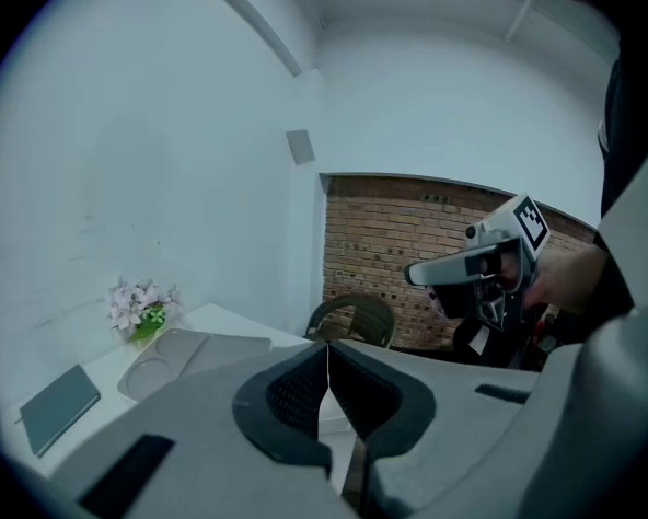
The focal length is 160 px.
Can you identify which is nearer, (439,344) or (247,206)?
(247,206)

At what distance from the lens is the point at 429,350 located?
1.23 m

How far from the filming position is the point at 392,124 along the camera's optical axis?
85.1 centimetres

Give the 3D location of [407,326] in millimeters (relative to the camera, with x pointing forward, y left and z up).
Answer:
(1251, -707, -568)

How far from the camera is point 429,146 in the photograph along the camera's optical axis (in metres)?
0.82

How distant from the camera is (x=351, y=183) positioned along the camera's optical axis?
116.8cm

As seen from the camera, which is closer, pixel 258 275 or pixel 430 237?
pixel 258 275

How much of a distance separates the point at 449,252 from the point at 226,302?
142.5cm

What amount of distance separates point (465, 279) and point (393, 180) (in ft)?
3.78

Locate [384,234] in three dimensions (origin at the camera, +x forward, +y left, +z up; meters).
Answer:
(1.169, -0.447, 0.182)

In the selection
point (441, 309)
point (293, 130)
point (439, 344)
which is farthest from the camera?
point (439, 344)

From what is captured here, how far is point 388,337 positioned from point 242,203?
0.92m

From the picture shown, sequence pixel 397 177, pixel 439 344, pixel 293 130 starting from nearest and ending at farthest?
pixel 293 130, pixel 397 177, pixel 439 344

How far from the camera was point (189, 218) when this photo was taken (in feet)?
1.52

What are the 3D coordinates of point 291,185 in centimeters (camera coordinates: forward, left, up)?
(106.6, 22.0, 50.7)

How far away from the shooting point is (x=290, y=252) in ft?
3.83

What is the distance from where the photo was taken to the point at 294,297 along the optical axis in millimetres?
1231

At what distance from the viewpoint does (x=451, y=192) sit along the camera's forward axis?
954 mm

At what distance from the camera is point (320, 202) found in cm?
117.1

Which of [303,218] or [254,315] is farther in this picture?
[303,218]

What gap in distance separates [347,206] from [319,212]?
225 millimetres

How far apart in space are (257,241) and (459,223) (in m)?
1.33

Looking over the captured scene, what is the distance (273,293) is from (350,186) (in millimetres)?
946
